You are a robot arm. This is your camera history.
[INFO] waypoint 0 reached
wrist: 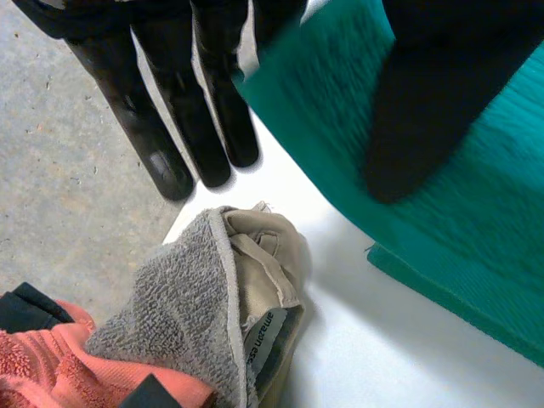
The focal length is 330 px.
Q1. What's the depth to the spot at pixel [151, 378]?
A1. 12.8 cm

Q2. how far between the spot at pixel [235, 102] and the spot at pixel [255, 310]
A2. 9.7 cm

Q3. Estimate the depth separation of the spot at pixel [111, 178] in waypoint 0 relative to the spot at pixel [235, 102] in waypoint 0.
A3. 39.4 cm

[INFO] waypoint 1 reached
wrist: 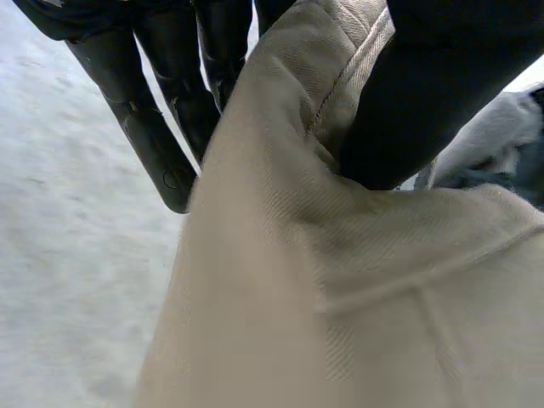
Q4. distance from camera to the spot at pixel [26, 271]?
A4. 45.8 cm

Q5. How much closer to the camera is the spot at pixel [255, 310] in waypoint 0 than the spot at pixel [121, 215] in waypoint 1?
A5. 39.6 cm

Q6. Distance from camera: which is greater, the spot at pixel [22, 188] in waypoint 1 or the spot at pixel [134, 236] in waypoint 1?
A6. the spot at pixel [134, 236] in waypoint 1

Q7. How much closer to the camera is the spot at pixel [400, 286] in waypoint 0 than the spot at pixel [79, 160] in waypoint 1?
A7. 37.1 cm

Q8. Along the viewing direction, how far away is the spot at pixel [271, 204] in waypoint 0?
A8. 32.5 cm

